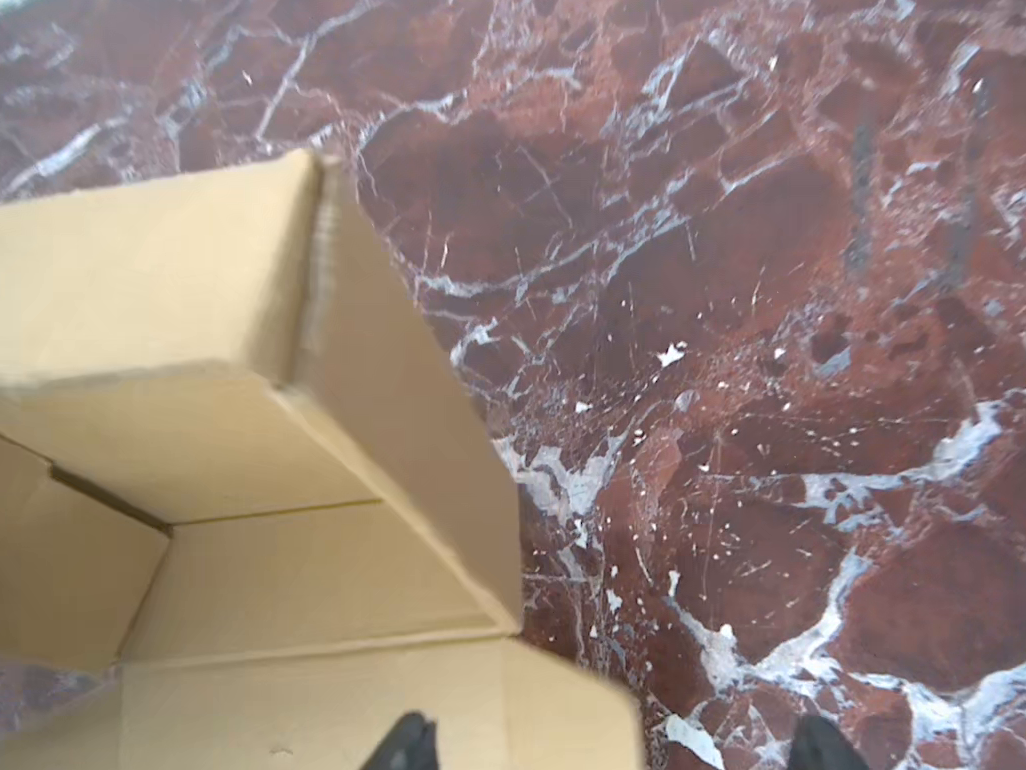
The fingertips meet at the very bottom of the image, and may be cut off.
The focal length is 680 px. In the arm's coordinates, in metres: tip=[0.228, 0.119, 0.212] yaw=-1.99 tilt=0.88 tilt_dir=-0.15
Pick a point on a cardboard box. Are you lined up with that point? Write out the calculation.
Cardboard box: at (139, 333)
Spot straight below the gripper: (760, 684)
Offset right in the image ≈ -0.076 m
Offset up in the image ≈ 0.057 m
Image right, in the arm's axes = (cos(yaw), sin(yaw)) = (cos(-1.99), sin(-1.99)) = (-0.407, -0.913)
Image up, in the arm's axes = (-sin(yaw), cos(yaw)) = (0.913, -0.407)
Move = offset right * image right + offset up * image up = -0.076 * (-0.407, -0.913) + 0.057 * (0.913, -0.407) = (0.083, 0.046) m
Target = tip + move = (0.228, 0.119) + (0.083, 0.046) = (0.311, 0.165) m
Length of the move = sqrt(0.083^2 + 0.046^2) = 0.095 m
Lined up (within 0.02 m)? 0.095 >= 0.02, so no
